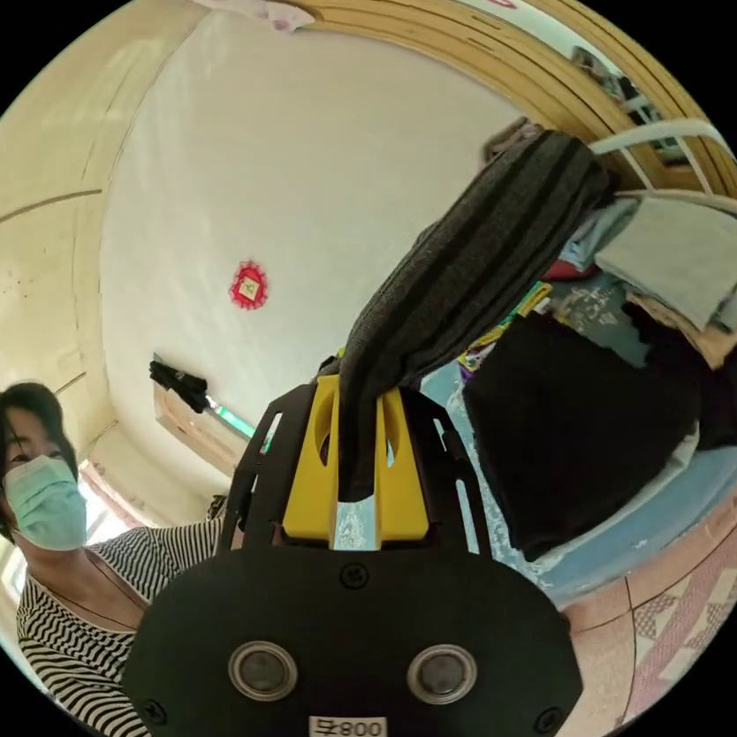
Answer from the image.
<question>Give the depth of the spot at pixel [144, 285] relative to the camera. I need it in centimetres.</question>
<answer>About 136.7 cm.</answer>
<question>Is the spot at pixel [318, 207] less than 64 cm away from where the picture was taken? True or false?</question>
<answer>False.</answer>
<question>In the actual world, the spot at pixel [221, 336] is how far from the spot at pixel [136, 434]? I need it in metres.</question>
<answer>About 2.874 m.</answer>
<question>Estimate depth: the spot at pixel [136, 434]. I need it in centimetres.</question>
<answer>About 259.4 cm.</answer>
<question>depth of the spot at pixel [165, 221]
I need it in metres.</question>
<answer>About 1.104 m.</answer>
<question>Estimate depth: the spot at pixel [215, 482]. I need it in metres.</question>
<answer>About 2.538 m.</answer>
